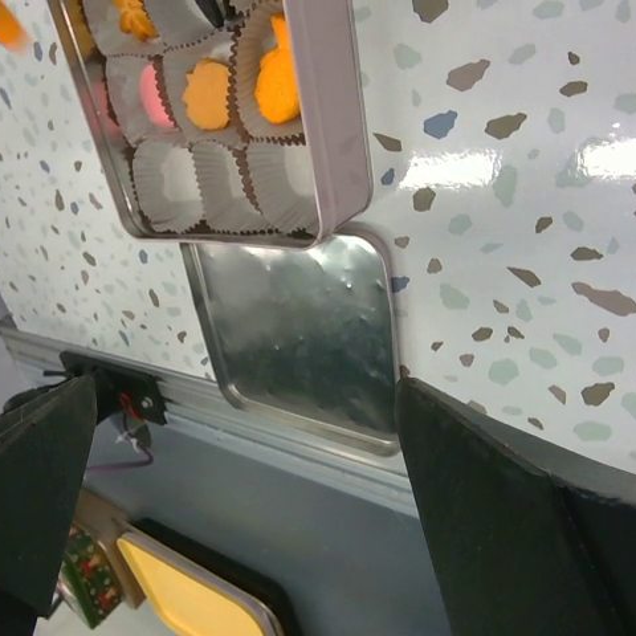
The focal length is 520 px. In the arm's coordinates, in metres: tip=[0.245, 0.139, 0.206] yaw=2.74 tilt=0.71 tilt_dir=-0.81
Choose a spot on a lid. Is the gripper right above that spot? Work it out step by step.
Lid: at (298, 331)
Going straight down, the gripper lands at: (479, 189)
Error right in the image: about -0.107 m
Error up in the image: about -0.141 m
Image right, in the arm's axes = (cos(yaw), sin(yaw)) = (cos(2.74), sin(2.74)) = (-0.920, 0.391)
Image up, in the arm's axes = (-sin(yaw), cos(yaw)) = (-0.391, -0.920)
Move = error right * image right + error up * image up = -0.107 * (-0.920, 0.391) + (-0.141) * (-0.391, -0.920) = (0.154, 0.088) m
New position = tip + move = (0.245, 0.139) + (0.154, 0.088) = (0.399, 0.227) m
Distance to move = sqrt(0.154^2 + 0.088^2) = 0.177 m
Lined up (within 0.02 m)? 0.177 >= 0.02, so no
